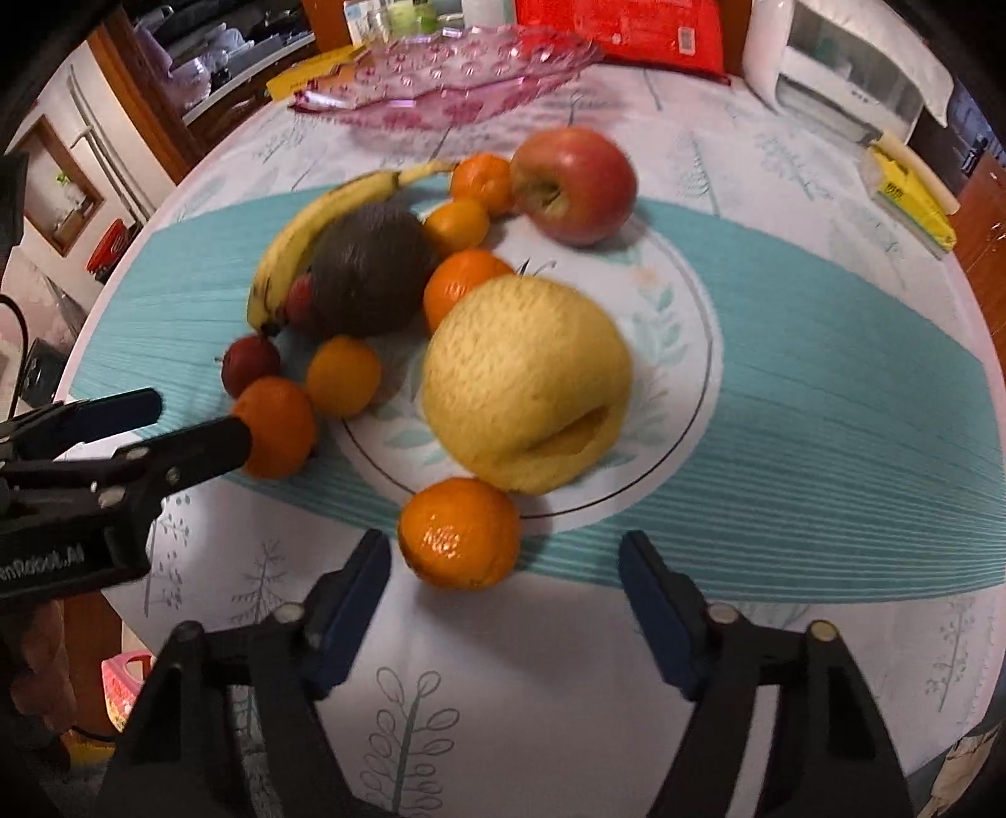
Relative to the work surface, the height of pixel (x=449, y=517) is 1.4 in.
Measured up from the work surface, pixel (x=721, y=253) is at 0.0 in.
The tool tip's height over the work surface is 0.7 in.
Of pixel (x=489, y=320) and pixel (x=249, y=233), pixel (x=249, y=233) is lower.
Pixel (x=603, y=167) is 2.1 in above the work surface.
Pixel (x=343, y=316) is 1.4 in above the work surface.
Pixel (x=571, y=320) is 2.8 in above the work surface.
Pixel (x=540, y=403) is 2.6 in above the work surface.
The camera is 5.9 in above the work surface.
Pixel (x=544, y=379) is 2.7 in above the work surface.
